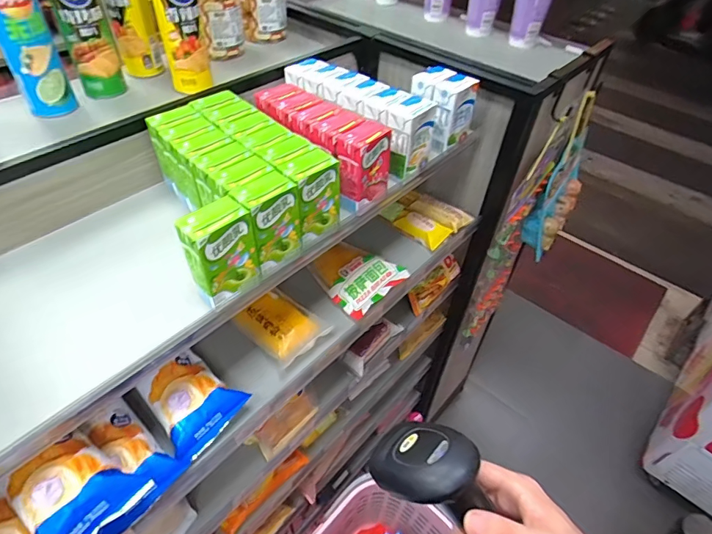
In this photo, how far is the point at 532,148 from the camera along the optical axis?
78.2 cm

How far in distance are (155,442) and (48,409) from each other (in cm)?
14.7

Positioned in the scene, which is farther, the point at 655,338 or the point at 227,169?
the point at 655,338

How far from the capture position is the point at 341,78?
68.4 cm

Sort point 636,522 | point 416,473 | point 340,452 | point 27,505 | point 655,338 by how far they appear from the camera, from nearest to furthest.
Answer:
point 416,473
point 27,505
point 340,452
point 636,522
point 655,338

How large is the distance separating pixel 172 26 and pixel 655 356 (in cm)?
268.9

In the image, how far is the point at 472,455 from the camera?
0.355 metres

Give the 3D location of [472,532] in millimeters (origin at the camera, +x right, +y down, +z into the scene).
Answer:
(88, 200, 333)

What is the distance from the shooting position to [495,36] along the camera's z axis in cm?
97.3

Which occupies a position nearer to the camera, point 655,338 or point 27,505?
point 27,505

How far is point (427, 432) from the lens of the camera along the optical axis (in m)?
0.383

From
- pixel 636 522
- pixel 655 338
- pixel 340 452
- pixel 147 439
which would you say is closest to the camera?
pixel 147 439

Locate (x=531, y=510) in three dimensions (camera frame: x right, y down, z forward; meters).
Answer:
(0.140, 0.196, 0.356)

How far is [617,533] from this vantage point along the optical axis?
1659 millimetres

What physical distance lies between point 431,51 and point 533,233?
0.450 m

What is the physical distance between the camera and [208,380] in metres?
0.557

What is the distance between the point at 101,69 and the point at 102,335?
445mm

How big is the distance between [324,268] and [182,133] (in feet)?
1.025

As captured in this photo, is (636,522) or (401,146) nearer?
(401,146)

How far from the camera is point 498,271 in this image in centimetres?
105.4

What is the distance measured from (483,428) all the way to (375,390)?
1102 millimetres

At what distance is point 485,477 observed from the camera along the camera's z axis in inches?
15.24

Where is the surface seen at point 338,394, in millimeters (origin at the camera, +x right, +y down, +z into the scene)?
(-32, 232, 798)
